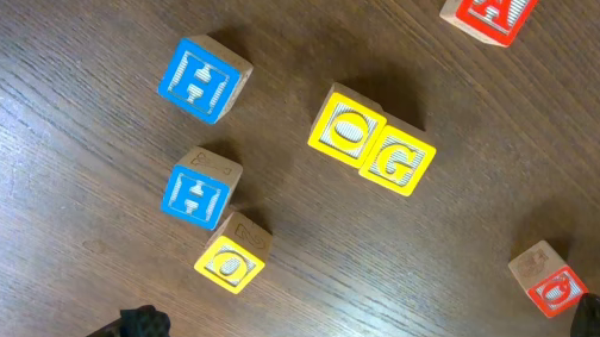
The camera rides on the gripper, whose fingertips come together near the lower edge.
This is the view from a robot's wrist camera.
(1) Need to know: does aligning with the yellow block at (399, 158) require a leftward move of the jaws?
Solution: No
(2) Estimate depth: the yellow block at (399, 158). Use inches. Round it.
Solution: ~8 in
